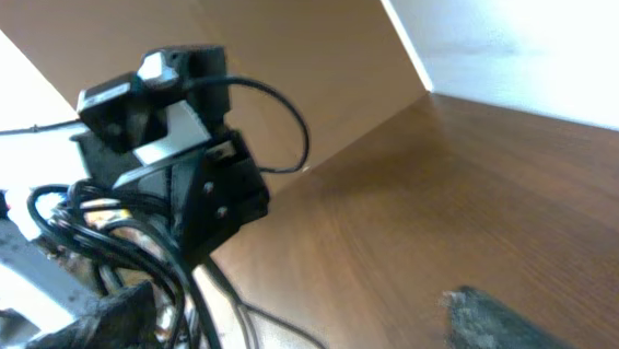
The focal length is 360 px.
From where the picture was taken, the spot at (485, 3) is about 23.2 inches away.
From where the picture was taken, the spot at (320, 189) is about 34.7 inches away.
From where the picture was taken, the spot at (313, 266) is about 25.2 inches away.
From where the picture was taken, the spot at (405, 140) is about 33.2 inches away.
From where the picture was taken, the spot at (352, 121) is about 38.8 inches away.
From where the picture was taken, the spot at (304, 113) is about 37.8 inches away.
